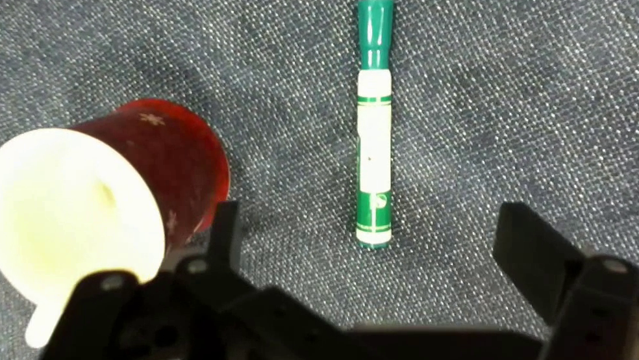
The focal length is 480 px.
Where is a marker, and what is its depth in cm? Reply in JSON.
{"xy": [375, 132], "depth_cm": 24.8}
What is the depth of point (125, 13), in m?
0.27
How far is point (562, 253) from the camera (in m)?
0.13
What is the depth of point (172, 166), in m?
0.23
